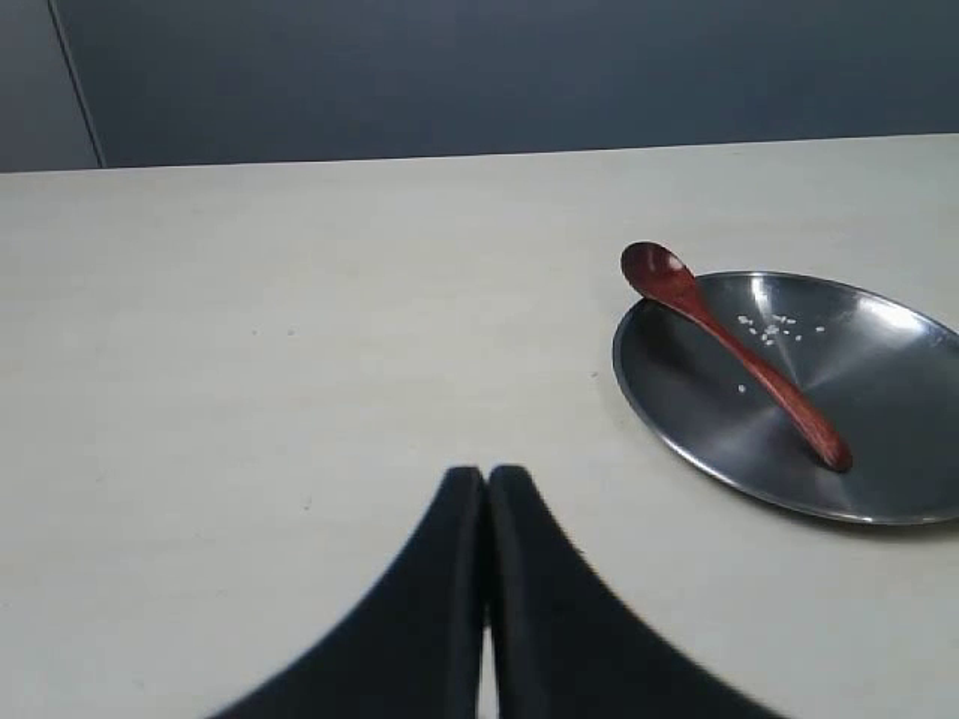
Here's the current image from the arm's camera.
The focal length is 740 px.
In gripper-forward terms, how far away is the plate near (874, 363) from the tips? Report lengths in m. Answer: 0.274 m
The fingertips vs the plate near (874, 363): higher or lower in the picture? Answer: Lower
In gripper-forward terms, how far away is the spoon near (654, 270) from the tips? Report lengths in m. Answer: 0.328 m
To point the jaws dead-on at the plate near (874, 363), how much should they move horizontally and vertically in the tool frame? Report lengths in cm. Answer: Right by 21.6 cm, then down by 9.0 cm
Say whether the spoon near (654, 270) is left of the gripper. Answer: No
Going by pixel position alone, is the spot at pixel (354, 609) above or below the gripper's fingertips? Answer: Below
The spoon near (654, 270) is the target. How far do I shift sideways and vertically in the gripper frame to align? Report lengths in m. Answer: Right by 0.105 m, then down by 0.053 m
